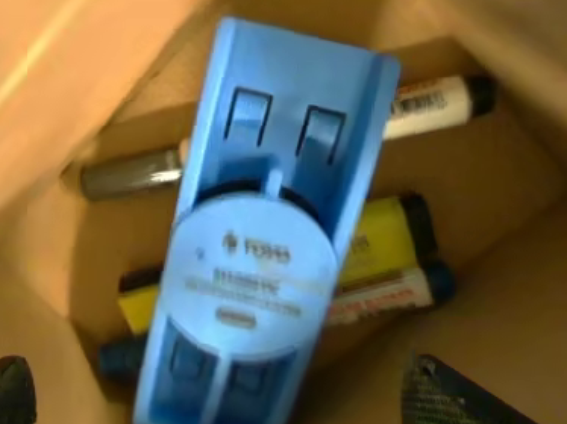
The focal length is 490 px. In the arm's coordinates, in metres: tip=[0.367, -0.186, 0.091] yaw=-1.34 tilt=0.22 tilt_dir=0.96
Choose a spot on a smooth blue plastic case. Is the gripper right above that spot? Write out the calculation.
Smooth blue plastic case: pixel (260, 280)
Where the gripper would land: (246, 267)
Error right in the image ≈ 0.004 m
Error up in the image ≈ -0.004 m
Image right, in the arm's axes = (cos(yaw), sin(yaw)) = (cos(-1.34), sin(-1.34)) = (0.229, -0.973)
Image up, in the arm's axes = (-sin(yaw), cos(yaw)) = (0.973, 0.229)
Move = error right × image right + error up × image up = 0.004 × (0.229, -0.973) + (-0.004) × (0.973, 0.229) = (-0.003, -0.005) m
Goal = tip + move = (0.367, -0.186) + (-0.003, -0.005) = (0.364, -0.191) m
Distance to move = √((-0.003)² + (-0.005)²) = 0.006 m
Lined up (within 0.02 m)? 0.006 < 0.02, so yes
